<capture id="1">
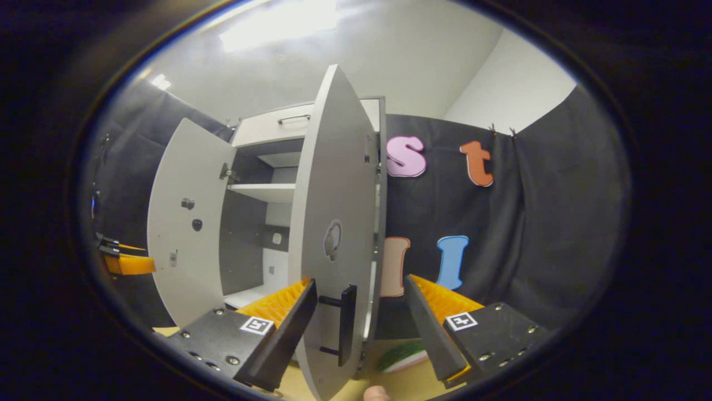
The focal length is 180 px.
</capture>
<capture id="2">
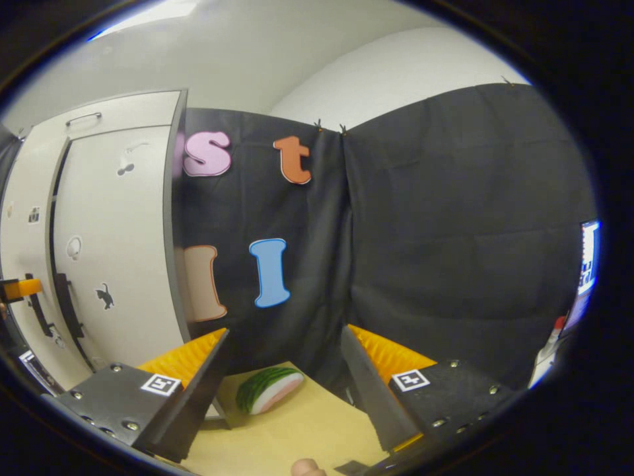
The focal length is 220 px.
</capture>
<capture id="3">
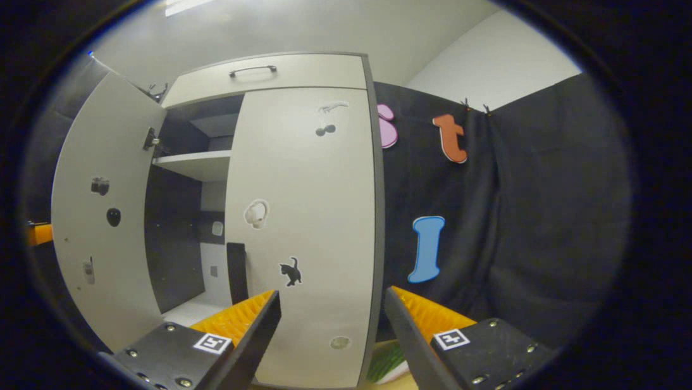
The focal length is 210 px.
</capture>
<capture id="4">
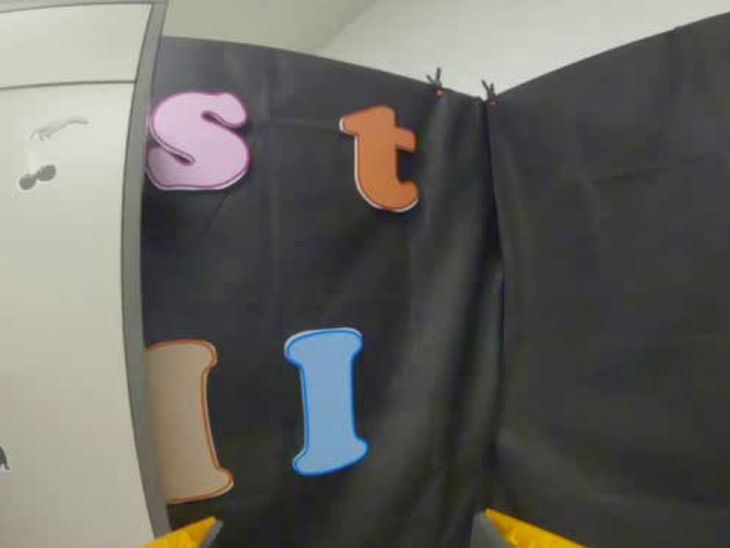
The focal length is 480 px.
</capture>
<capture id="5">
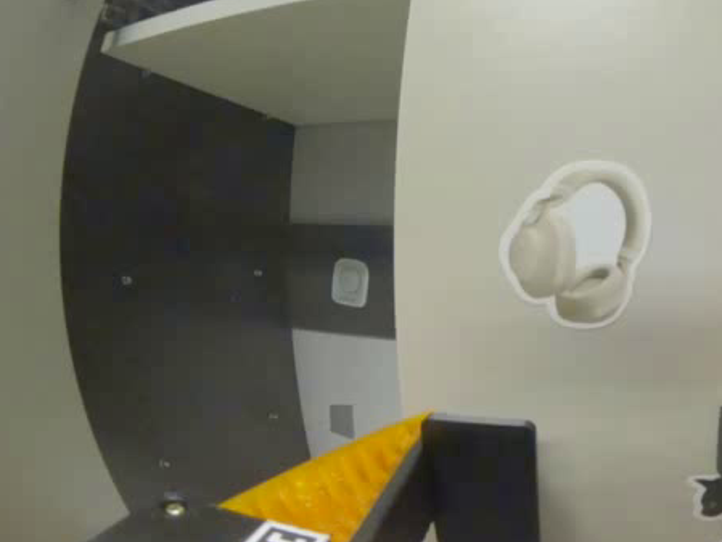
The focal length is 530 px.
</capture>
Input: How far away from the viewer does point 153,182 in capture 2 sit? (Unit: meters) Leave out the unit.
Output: 0.29
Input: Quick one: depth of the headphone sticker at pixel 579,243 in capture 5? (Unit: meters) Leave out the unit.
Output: 0.13
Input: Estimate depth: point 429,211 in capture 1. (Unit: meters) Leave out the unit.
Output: 0.72
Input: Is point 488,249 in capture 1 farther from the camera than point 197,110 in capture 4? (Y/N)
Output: N.
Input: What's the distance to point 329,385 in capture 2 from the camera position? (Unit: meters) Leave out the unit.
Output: 0.97
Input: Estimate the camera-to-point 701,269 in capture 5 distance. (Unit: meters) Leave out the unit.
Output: 0.12
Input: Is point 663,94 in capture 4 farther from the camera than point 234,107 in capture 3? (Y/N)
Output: Y.
